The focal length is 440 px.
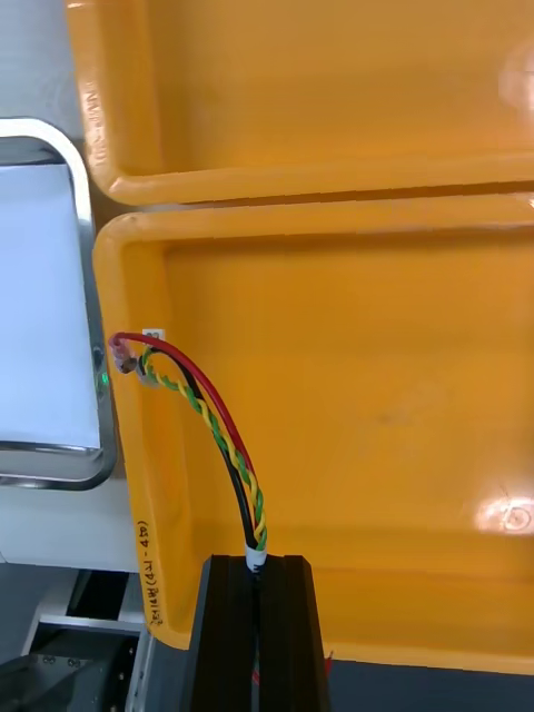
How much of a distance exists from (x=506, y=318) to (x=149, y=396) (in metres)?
0.241

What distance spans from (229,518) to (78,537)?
0.142 m

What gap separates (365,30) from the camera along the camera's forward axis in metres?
0.252

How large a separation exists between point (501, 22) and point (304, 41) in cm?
11.0

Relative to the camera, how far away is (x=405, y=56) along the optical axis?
0.833ft

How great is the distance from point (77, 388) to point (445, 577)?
329 mm

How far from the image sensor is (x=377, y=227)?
0.738 ft

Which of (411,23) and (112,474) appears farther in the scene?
(112,474)

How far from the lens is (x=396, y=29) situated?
0.251 m

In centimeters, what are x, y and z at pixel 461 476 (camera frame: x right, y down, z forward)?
(15.2, 9.1, 32.7)

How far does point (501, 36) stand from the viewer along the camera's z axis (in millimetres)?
246

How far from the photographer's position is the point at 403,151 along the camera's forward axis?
26.8cm

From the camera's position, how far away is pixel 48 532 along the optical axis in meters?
0.389

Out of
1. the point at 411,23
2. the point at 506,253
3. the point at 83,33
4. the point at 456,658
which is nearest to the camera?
the point at 83,33

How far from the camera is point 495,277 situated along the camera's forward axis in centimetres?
28.4

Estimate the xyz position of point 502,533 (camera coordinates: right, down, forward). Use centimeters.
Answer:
(19.0, 13.8, 33.7)

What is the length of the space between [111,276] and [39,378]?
0.145m

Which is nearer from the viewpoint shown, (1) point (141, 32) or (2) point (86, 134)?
(2) point (86, 134)

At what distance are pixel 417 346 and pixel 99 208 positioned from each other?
0.231 metres

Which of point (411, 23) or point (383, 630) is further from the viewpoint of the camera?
point (383, 630)

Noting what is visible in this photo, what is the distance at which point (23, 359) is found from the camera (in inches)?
13.22

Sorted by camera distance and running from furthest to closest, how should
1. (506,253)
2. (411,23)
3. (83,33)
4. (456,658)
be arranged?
(456,658), (506,253), (411,23), (83,33)

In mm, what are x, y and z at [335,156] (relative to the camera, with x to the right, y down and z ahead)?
(49, -125, 274)
